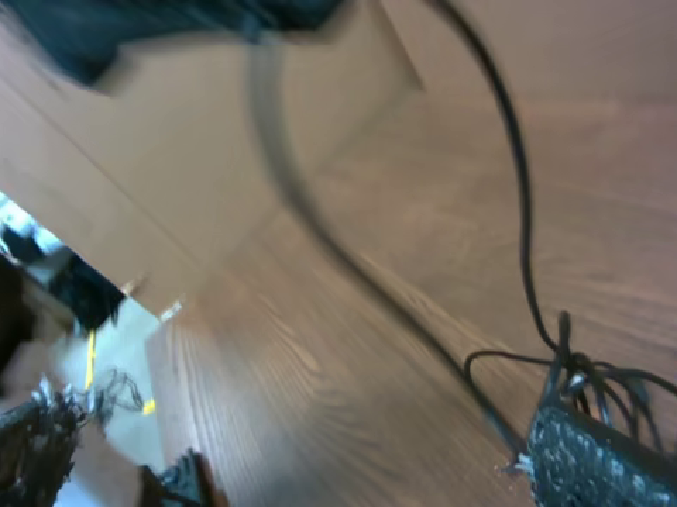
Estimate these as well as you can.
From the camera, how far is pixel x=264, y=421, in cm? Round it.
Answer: Approximately 60 centimeters.
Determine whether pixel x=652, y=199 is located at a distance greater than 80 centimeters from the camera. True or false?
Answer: false
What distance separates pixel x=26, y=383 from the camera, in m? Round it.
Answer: 0.28 meters.
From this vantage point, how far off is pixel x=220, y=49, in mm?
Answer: It's about 852 millimeters away.
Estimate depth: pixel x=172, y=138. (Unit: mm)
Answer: 863 millimeters from the camera.
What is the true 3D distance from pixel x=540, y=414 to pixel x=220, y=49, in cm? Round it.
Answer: Roughly 91 centimeters in a straight line.
